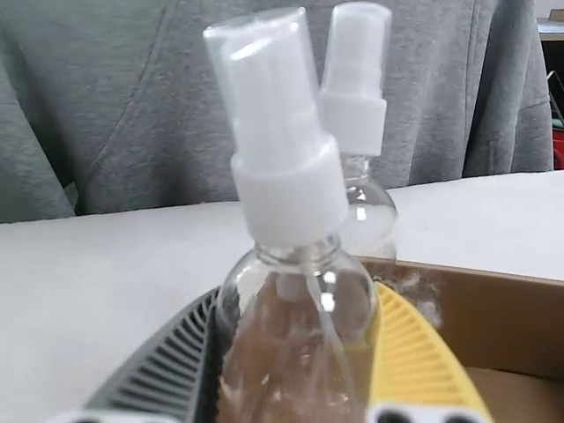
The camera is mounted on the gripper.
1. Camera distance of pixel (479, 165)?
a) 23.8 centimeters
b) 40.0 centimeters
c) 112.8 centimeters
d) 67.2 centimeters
b)
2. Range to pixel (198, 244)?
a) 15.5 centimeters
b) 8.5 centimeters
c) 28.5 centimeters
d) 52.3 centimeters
c)
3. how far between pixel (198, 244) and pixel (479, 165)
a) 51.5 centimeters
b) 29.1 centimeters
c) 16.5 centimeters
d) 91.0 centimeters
b)
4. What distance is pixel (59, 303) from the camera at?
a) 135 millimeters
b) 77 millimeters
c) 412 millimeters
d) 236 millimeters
d)
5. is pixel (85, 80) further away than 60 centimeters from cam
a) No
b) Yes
a)
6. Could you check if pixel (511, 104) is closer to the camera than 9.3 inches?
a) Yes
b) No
b)
